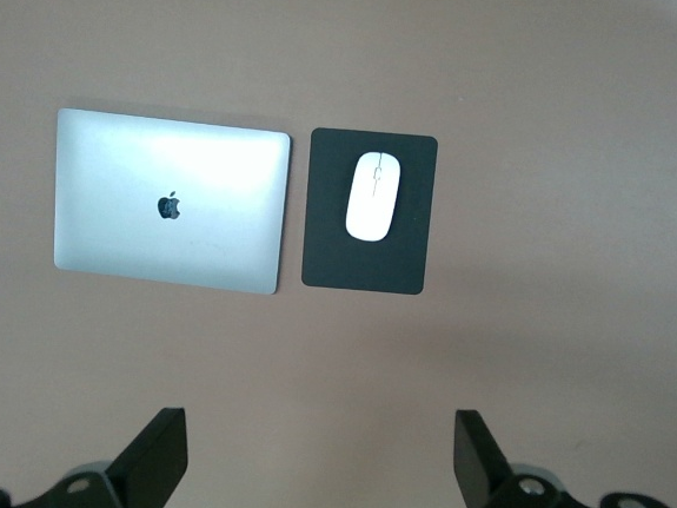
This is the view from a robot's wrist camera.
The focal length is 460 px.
The mouse seen at (372, 196) lies at a distance from the point at (93, 159) of about 36.9 cm.
The distance between the lens and the mouse seen at (372, 196) is 57.9 cm.
Measured from the camera, the point at (41, 17) is 58.8 cm away.
The camera sees the point at (10, 271) at a depth of 63.1 cm.
The picture puts the point at (539, 92) at a depth of 57.6 cm.
